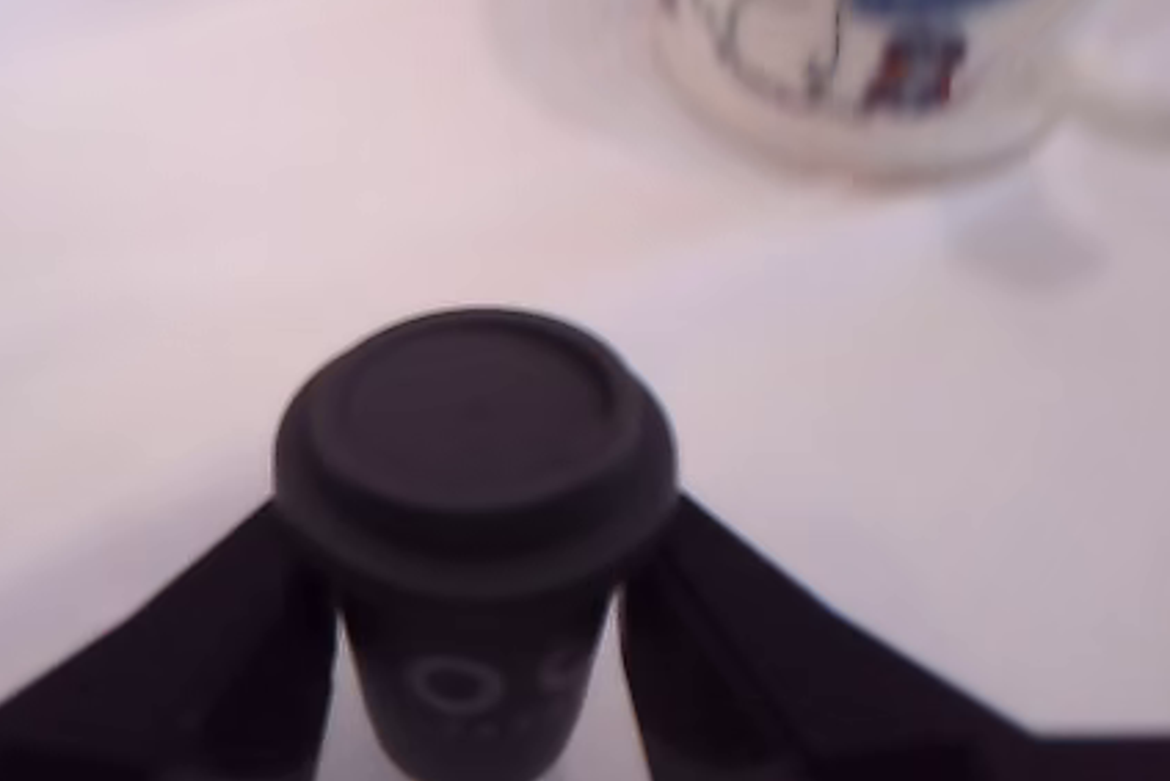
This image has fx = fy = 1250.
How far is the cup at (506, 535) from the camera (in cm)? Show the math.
Actual size: about 2.8 cm
Opposite edges: (340, 608), (673, 462)
Size in pixels = sqrt((673 - 340)^2 + (608 - 462)^2) = 364 px
Depth = focal length * actual size / size in pixels = 1250 * 2.8 / 364 = 9.6 cm
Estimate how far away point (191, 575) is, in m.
0.104
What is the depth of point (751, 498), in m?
0.155
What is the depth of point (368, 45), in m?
0.212
